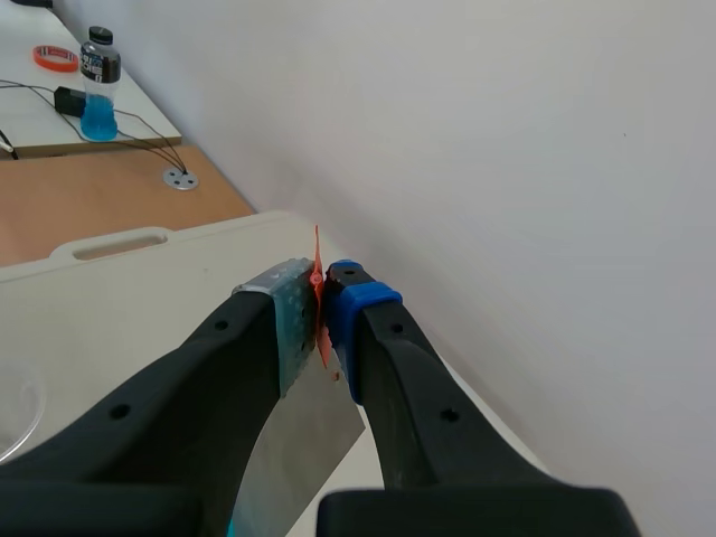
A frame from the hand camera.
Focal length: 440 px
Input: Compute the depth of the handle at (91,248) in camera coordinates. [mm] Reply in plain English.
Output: Along the camera's viewing axis, the handle at (91,248) is 490 mm out.
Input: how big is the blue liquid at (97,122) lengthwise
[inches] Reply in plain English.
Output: The length of the blue liquid at (97,122) is about 3.6 in.
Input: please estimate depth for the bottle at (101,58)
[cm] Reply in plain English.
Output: Along the camera's viewing axis, the bottle at (101,58) is 80.9 cm out.
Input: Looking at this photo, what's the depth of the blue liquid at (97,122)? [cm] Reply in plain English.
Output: The blue liquid at (97,122) lies at roughly 90.4 cm from the camera.
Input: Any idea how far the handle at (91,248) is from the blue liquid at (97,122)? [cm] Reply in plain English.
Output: Measured in 3D, the distance from the handle at (91,248) to the blue liquid at (97,122) is 55.9 cm.
